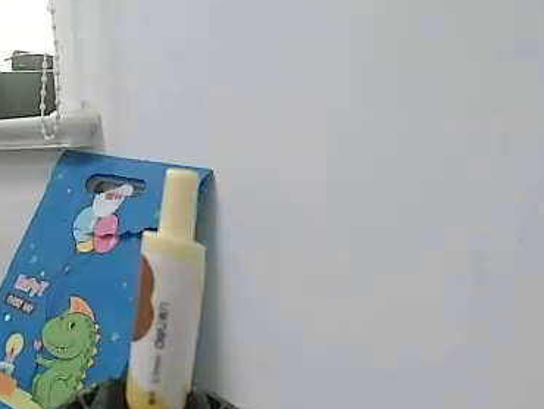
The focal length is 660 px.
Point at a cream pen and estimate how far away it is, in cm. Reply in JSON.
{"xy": [174, 258], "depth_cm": 12.5}
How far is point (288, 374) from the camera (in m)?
0.55
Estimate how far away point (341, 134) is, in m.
0.48
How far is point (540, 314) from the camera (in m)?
0.41
